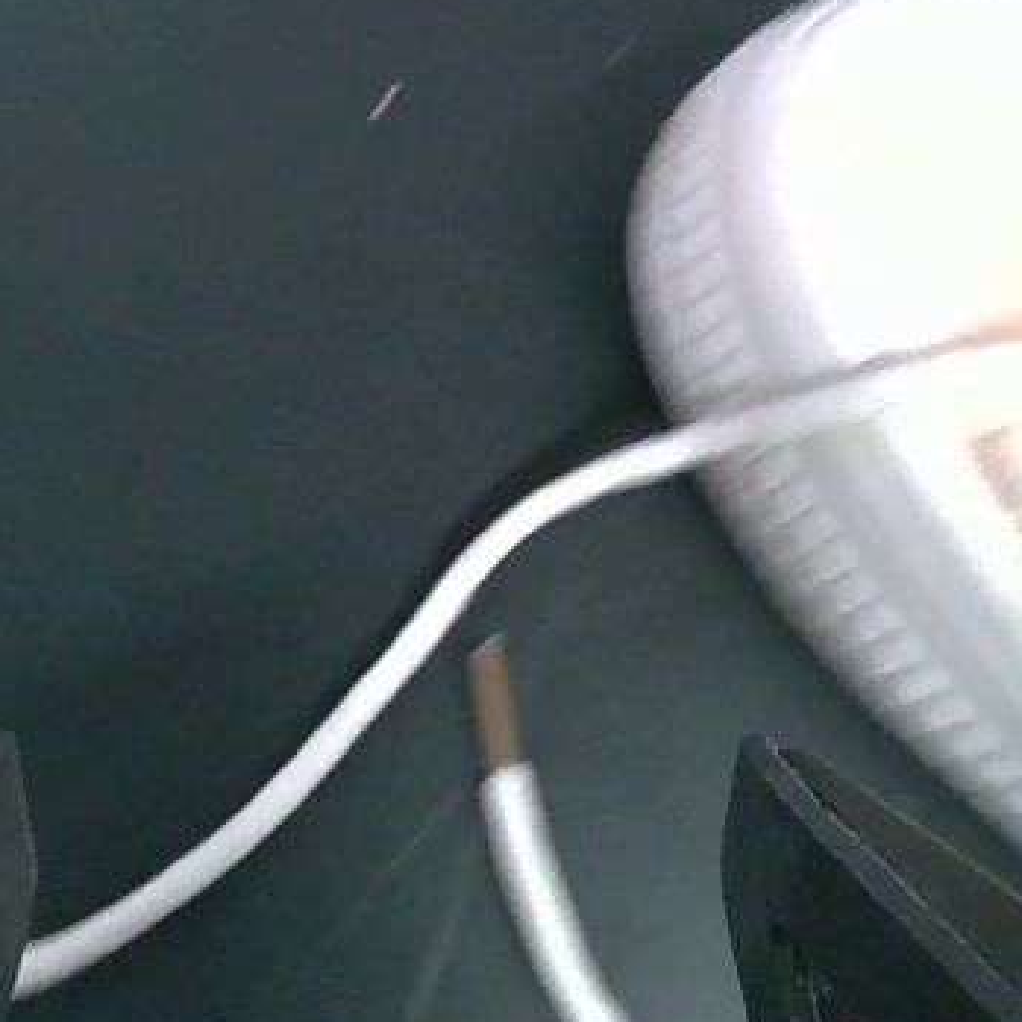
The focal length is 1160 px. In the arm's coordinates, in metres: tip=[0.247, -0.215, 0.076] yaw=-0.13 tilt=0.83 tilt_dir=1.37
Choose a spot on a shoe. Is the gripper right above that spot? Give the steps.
Shoe: pixel (958, 151)
Going straight down, the gripper lands at: (340, 836)
Offset right in the image ≈ 0.081 m
Offset up in the image ≈ 0.086 m
Image right, in the arm's axes = (cos(yaw), sin(yaw)) = (cos(-0.13), sin(-0.13)) = (0.992, -0.130)
Image up, in the arm's axes = (-sin(yaw), cos(yaw)) = (0.130, 0.992)
Move = offset right × image right + offset up × image up = 0.081 × (0.992, -0.130) + 0.086 × (0.130, 0.992) = (0.092, 0.075) m
New position = tip + move = (0.247, -0.215) + (0.092, 0.075) = (0.339, -0.140) m
Distance to move = √(0.092² + 0.075²) = 0.119 m
Lined up (within 0.02 m)? 0.119 ≥ 0.02, so no
